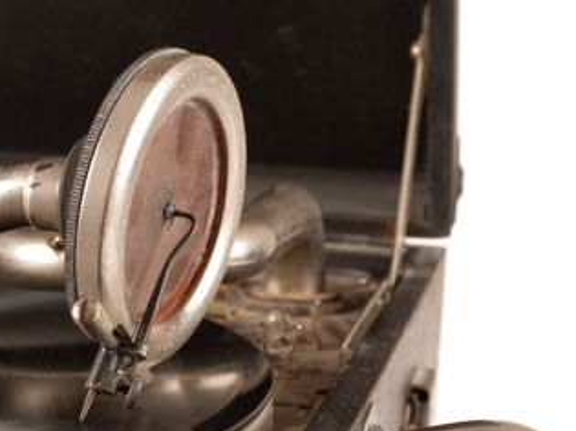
In this image, which is closer: the chrome tonearm or the metal rod located at <401, 196>?
Answer: The chrome tonearm is nearer.
Quick one: depth of the spot at <240, 50>?
Answer: The camera is 42.6 inches from the spot at <240, 50>.
Work out which of the spot at <448, 44> and the spot at <203, 88> is closer to the camera.
Answer: The nearer one is the spot at <203, 88>.
How far does the spot at <169, 72> lie from the point of view of this shot?
Answer: Close to 27.8 inches.
